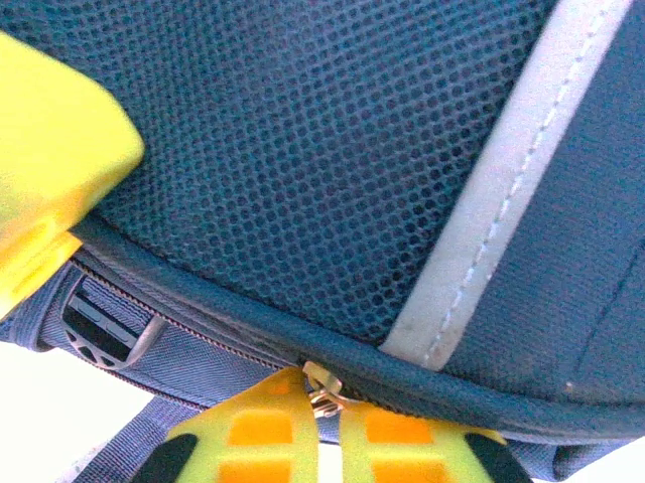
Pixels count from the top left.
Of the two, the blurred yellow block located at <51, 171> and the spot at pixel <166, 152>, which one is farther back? spot at pixel <166, 152>
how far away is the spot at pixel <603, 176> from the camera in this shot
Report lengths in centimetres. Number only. 6.5
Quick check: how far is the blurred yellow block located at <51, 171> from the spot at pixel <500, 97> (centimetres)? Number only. 6.8
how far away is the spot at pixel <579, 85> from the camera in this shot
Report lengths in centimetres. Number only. 6.1
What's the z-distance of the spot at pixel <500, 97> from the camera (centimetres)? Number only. 6.3
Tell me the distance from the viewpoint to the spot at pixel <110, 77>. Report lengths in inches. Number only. 2.9
